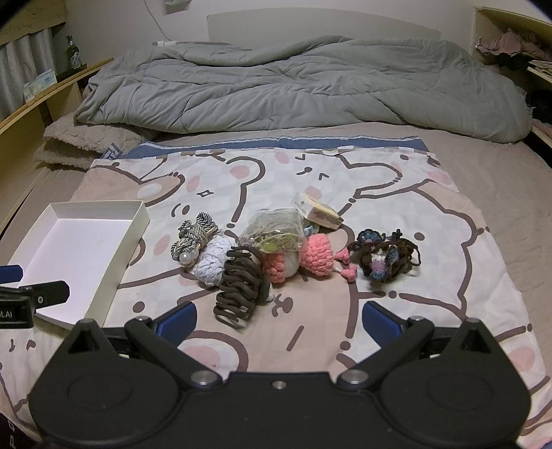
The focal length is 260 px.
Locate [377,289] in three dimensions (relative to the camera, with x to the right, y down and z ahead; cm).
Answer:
(13.4, 6.8, 33.8)

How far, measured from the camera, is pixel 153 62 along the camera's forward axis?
0.745 meters

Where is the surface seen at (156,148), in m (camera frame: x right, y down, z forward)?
(-0.356, -0.263, 0.644)

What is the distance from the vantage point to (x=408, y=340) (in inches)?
2.82

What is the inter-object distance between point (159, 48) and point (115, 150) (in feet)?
1.699

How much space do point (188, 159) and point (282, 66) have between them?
22.86 inches

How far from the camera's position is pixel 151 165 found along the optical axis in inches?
23.37

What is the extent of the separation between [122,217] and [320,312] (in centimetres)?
43.3

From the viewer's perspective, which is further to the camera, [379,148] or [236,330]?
[379,148]

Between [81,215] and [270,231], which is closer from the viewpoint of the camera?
[270,231]

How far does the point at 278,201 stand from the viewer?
0.483 m

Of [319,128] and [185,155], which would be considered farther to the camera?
[319,128]

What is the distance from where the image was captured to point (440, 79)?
2.384 ft

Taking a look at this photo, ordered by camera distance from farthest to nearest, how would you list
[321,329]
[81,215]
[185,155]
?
1. [185,155]
2. [81,215]
3. [321,329]

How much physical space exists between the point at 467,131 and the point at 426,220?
1.931 ft

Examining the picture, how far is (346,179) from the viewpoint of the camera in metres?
0.520

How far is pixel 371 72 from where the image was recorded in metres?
0.720

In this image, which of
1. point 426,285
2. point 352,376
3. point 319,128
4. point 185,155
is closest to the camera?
point 352,376

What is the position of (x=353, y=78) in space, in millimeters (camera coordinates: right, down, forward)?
(232, -523, 696)

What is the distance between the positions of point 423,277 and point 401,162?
0.316m

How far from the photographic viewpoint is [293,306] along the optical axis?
1.087 ft

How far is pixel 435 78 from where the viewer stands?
735 mm

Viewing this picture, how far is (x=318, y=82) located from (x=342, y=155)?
353 millimetres
